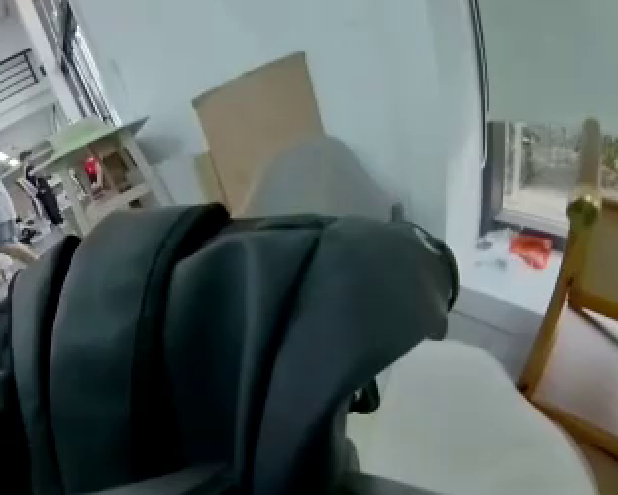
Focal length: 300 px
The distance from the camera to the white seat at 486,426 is 38 cm.
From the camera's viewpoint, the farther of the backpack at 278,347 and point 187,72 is point 187,72.
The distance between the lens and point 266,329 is 9 cm.
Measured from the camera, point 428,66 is 57 cm away.
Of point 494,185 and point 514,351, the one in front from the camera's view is point 514,351.
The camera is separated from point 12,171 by 419 cm.
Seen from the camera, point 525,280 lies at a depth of 70 cm.
